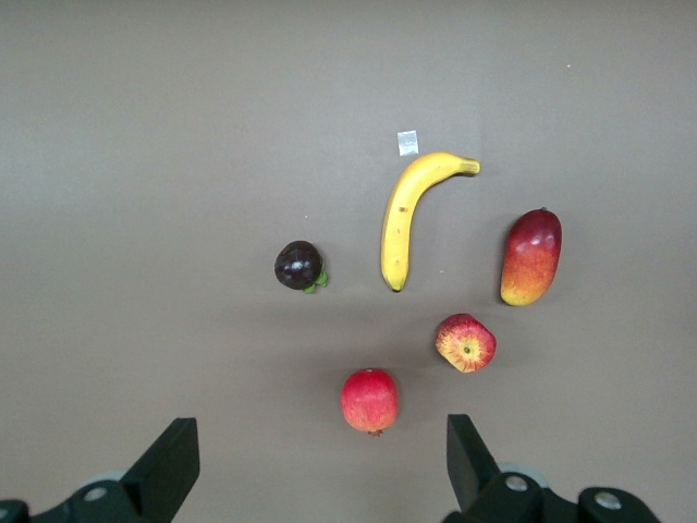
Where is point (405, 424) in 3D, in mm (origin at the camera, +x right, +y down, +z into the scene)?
(75, 222, 591)

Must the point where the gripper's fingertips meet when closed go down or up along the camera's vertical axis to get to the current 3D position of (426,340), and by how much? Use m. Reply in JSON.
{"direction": "down", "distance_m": 0.038}

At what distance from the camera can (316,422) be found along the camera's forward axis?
602 mm

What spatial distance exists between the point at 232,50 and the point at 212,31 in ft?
0.117

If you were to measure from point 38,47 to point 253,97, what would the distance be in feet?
0.987

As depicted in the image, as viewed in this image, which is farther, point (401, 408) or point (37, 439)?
point (37, 439)

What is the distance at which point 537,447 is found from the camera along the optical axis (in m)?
0.579

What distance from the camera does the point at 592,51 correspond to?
1.664ft

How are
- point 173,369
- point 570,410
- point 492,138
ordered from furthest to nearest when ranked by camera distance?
point 173,369 → point 570,410 → point 492,138

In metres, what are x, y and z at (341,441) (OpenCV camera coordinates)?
(-0.015, 0.251, 0.603)

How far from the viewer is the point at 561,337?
0.556 metres

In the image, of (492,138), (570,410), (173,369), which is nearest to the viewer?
(492,138)

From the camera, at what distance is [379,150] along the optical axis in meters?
0.544

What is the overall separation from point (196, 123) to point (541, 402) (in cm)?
59.7

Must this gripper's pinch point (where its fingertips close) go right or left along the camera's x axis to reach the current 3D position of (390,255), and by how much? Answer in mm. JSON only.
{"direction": "right", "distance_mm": 58}

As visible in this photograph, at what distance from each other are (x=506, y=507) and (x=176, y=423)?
4.33 inches

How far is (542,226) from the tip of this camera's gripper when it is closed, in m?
0.408

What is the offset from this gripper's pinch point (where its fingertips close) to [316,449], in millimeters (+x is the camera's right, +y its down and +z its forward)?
(-41, 202, 443)

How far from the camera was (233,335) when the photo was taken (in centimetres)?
59.4

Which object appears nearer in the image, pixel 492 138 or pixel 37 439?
pixel 492 138

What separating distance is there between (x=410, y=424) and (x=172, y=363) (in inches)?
13.82

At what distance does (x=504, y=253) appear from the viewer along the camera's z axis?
547mm

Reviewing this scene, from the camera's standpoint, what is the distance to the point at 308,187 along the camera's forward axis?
1.832 feet

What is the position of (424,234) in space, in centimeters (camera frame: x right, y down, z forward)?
(9.5, -4.1, 55.4)

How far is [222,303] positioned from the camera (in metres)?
0.589

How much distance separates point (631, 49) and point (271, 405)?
0.653m

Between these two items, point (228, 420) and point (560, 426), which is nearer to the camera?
point (560, 426)
